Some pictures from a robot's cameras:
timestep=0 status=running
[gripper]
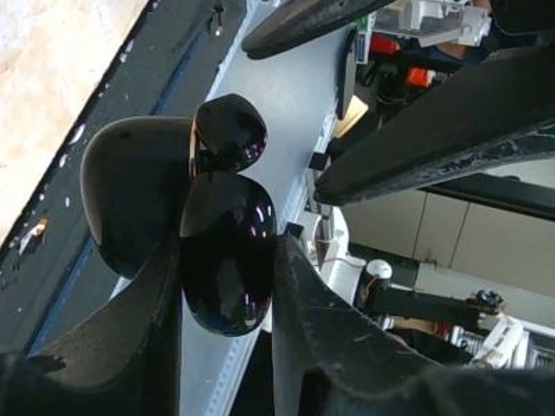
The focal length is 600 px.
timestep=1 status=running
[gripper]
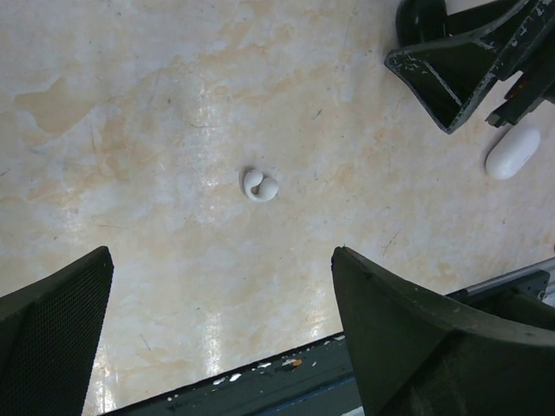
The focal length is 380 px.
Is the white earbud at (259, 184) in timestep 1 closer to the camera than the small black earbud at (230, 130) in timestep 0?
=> No.
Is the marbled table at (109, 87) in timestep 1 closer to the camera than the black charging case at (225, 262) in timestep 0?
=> No.
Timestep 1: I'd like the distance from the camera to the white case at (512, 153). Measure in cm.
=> 39.0 cm.
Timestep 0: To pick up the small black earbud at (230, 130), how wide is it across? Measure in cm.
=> 1.7 cm.
